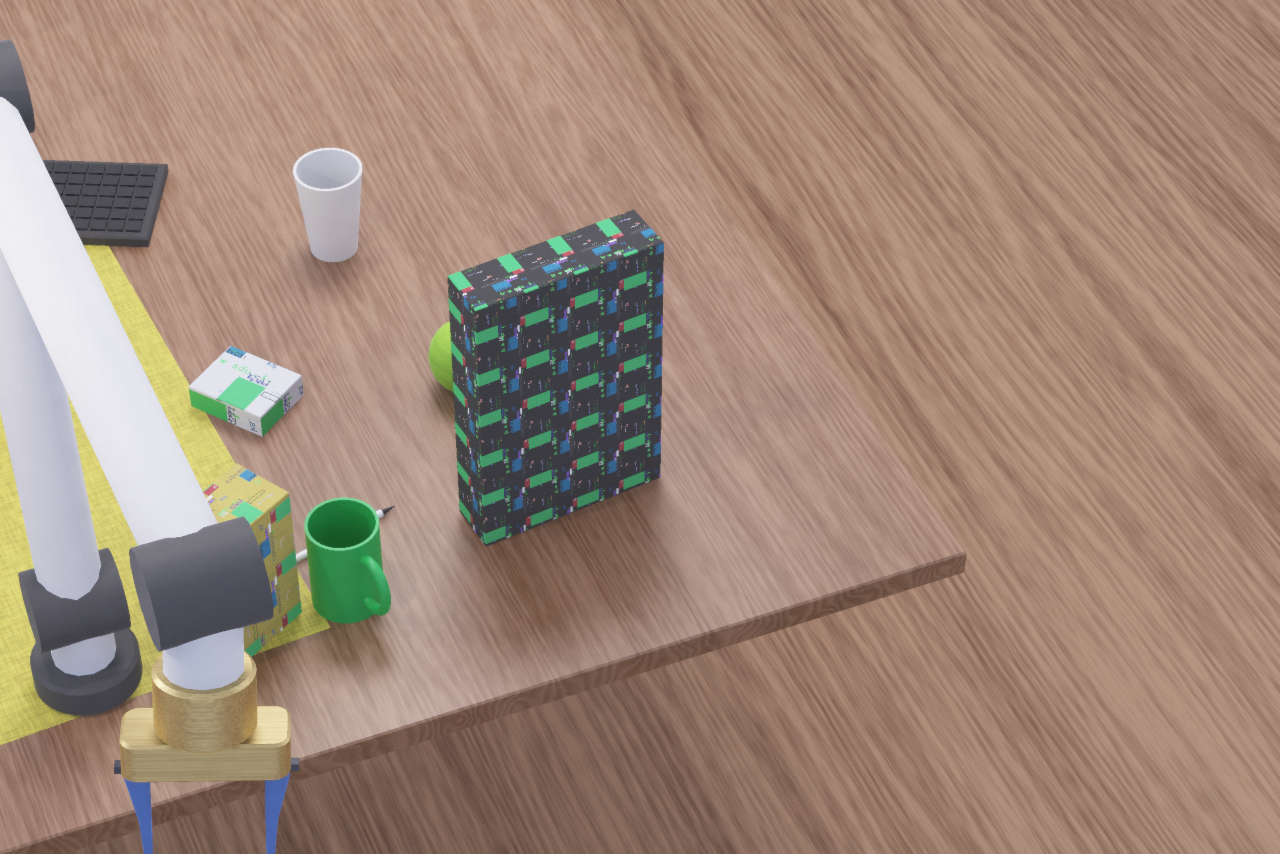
<question>How far does the cup at (330, 201) sit from the surface at (1001, 215), in feet? Round it. Write numbers in words.</question>
<answer>Five feet.</answer>
<question>More than 23 feet between the camera and the box at (246, 391)?</question>
<answer>No.</answer>
<question>Is the surface at (1047, 202) nearer the camera than the mug at (346, 561), or is it the reverse?</question>
<answer>The mug at (346, 561).</answer>
<question>Determine whether the surface at (1001, 215) is positioned farther from the camera than the surface at (364, 682).</question>
<answer>Yes.</answer>
<question>Which lies at a shorter distance from the camera: the surface at (50, 409) or the cup at (330, 201)?</question>
<answer>The surface at (50, 409).</answer>
<question>Quick one: depth of the surface at (14, 821), in feet? Round it. Write numbers in words.</question>
<answer>Eight feet.</answer>
<question>Which one is more in the foreground, the surface at (236, 389) or the surface at (1152, 271)?</question>
<answer>The surface at (236, 389).</answer>
<question>How long would a straight line from the box at (246, 391) to the surface at (1152, 271) be, in feet? Round it. Write numbers in words.</question>
<answer>Six feet.</answer>
